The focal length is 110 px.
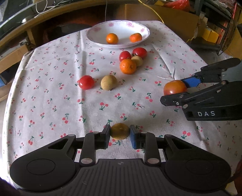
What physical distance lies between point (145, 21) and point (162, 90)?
1.177 ft

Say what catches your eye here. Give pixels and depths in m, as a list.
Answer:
- cherry-print cloth (60, 98): 0.198 m
- small brown fruit (119, 130): 0.135 m
- white floral plate (96, 32): 0.300 m
- tomato (174, 87): 0.165 m
- orange (128, 66): 0.207 m

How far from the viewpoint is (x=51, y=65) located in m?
0.25

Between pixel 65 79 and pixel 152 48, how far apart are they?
0.23 meters

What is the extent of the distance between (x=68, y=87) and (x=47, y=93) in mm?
52

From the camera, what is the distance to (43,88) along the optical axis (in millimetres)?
211

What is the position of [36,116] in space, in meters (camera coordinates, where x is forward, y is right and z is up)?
(0.176, -0.164, -0.031)

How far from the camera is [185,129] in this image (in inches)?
6.37

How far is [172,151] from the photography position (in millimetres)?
68

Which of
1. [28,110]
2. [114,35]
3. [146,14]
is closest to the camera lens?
[28,110]

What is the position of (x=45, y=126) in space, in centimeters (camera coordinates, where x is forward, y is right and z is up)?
(16.7, -13.5, -4.5)

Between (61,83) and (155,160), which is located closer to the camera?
(155,160)

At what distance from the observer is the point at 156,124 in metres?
0.17

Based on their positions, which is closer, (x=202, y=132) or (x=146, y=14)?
(x=202, y=132)

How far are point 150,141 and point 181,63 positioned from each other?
0.24 metres

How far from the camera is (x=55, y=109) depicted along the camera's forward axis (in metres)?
0.19

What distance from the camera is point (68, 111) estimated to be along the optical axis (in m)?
0.18

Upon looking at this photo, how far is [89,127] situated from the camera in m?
0.17
